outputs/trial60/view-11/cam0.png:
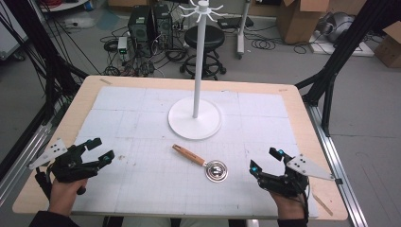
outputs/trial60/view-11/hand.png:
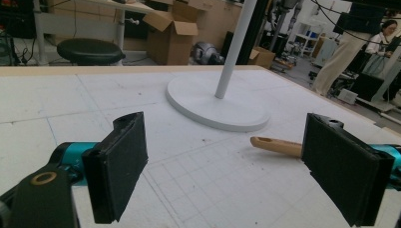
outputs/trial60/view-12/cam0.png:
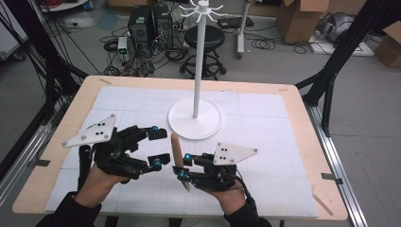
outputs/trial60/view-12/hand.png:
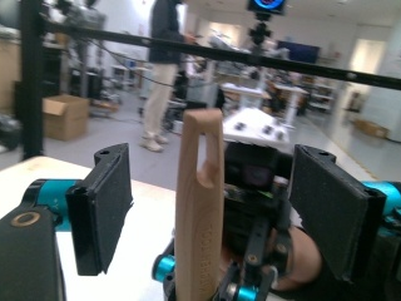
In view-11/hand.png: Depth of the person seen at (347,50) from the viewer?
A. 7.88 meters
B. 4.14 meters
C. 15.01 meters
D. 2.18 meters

D.

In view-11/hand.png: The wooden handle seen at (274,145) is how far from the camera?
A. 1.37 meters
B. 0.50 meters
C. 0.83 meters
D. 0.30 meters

D.

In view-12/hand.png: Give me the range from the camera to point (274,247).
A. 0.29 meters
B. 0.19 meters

B.

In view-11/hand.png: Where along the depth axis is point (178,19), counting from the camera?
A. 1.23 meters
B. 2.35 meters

B.

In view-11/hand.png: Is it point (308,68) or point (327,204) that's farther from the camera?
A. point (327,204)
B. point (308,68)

B.

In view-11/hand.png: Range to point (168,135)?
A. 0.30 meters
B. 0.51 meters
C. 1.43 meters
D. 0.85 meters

A.

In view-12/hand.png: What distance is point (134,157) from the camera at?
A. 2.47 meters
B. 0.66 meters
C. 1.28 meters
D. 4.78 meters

A.

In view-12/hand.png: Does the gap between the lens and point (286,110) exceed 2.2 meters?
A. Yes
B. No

A.

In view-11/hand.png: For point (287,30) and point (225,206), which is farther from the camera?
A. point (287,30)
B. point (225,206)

A.

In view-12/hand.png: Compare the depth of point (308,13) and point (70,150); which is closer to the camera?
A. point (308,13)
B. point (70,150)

B.

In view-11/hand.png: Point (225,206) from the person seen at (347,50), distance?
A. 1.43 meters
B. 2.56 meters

B.

